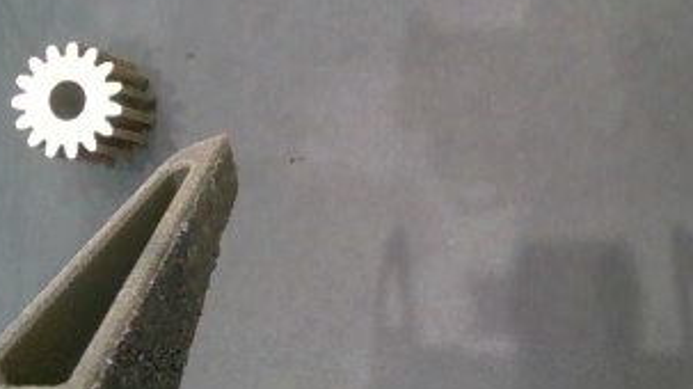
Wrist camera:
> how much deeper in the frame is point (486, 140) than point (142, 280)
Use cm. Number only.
17.0
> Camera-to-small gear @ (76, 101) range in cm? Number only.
28.9
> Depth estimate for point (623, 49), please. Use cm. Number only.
25.7
